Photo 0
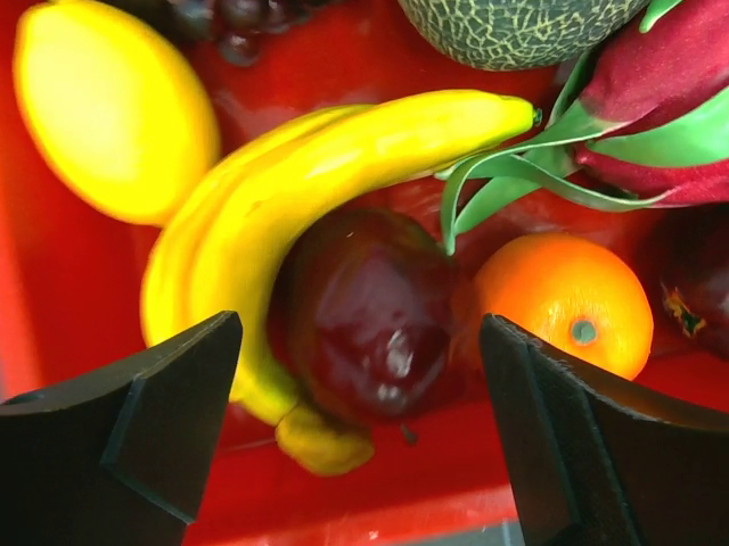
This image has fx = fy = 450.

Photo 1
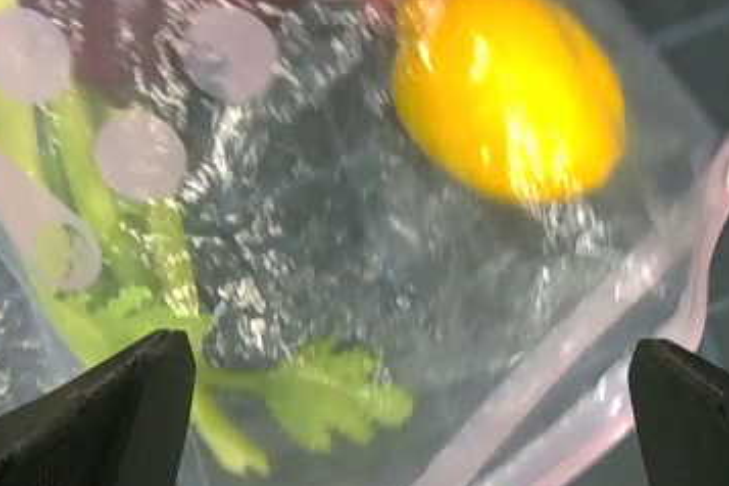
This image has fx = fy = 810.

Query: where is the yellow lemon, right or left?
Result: Right.
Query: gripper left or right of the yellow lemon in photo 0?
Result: Right.
